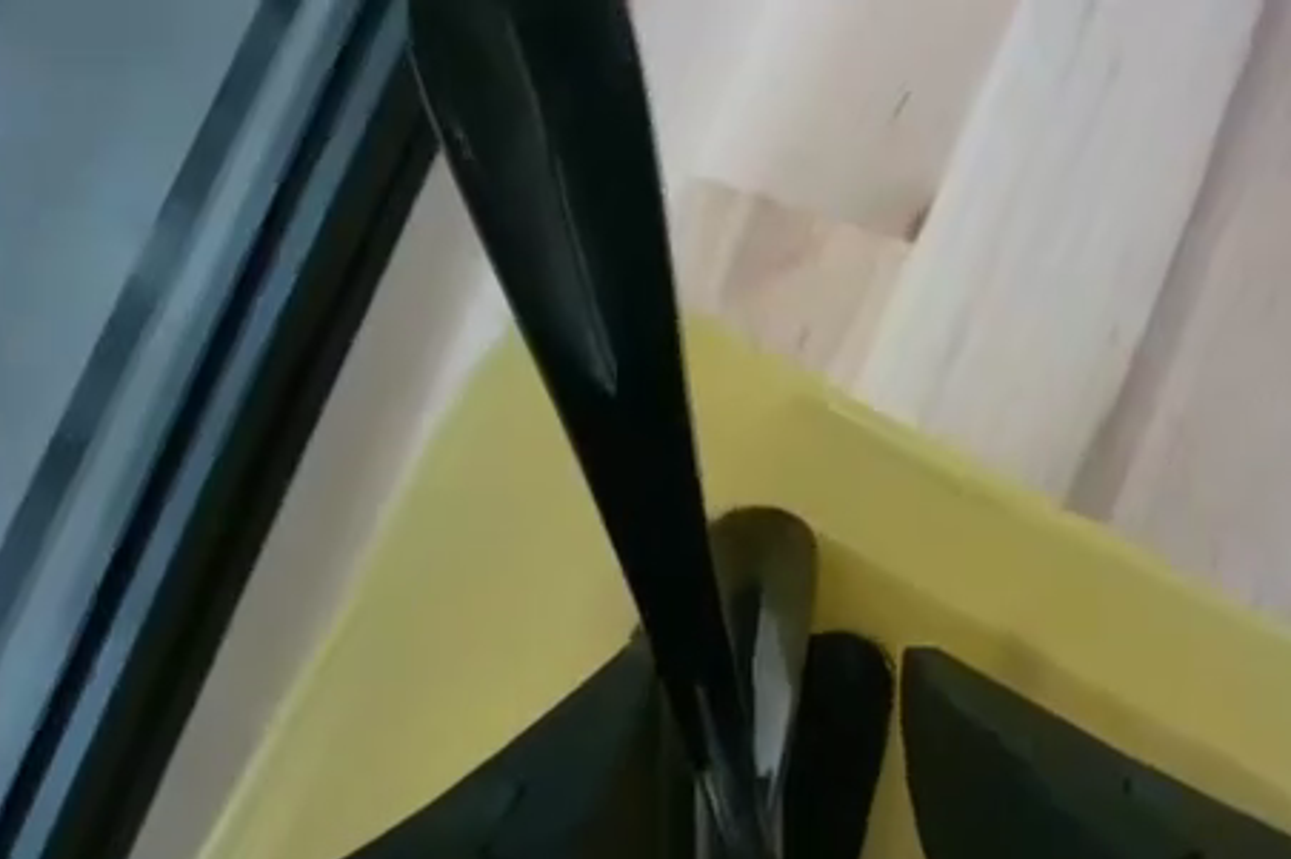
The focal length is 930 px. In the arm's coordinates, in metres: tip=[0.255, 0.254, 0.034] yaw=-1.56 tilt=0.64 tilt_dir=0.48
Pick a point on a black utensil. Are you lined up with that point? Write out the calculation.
Black utensil: pixel (609, 343)
Where the gripper would land if it went straight down: (784, 683)
Offset right in the image ≈ 0.002 m
Offset up in the image ≈ 0.019 m
Image right, in the arm's axes = (cos(yaw), sin(yaw)) = (cos(-1.56), sin(-1.56)) = (0.011, -1.000)
Image up, in the arm's axes = (-sin(yaw), cos(yaw)) = (1.000, 0.011)
Move = offset right × image right + offset up × image up = 0.002 × (0.011, -1.000) + 0.019 × (1.000, 0.011) = (0.019, -0.002) m
Target = tip + move = (0.255, 0.254) + (0.019, -0.002) = (0.274, 0.252) m
Length of the move = √(0.019² + (-0.002)²) = 0.019 m
Lined up (within 0.02 m)? 0.019 < 0.02, so yes
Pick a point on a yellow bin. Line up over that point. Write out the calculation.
Yellow bin: pixel (1063, 583)
Where the gripper would land if it went straight down: (784, 683)
Offset right in the image ≈ 0.033 m
Offset up in the image ≈ 0.016 m
Image right, in the arm's axes = (cos(yaw), sin(yaw)) = (cos(-1.56), sin(-1.56)) = (0.011, -1.000)
Image up, in the arm's axes = (-sin(yaw), cos(yaw)) = (1.000, 0.011)
Move = offset right × image right + offset up × image up = 0.033 × (0.011, -1.000) + 0.016 × (1.000, 0.011) = (0.016, -0.033) m
Target = tip + move = (0.255, 0.254) + (0.016, -0.033) = (0.271, 0.221) m
Length of the move = √(0.016² + (-0.033)²) = 0.037 m
Lined up to begin with (within 0.02 m)? 0.037 ≥ 0.02, so no
